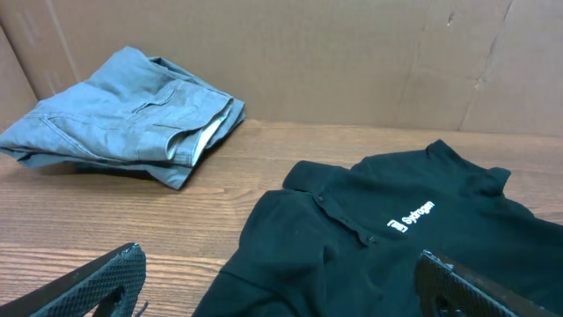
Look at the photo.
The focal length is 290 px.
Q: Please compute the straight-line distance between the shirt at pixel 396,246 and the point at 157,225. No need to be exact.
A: approximately 27 cm
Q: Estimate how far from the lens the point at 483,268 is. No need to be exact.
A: approximately 30 cm
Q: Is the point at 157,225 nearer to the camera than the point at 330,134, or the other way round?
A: the point at 157,225
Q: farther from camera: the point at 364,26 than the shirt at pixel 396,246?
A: yes
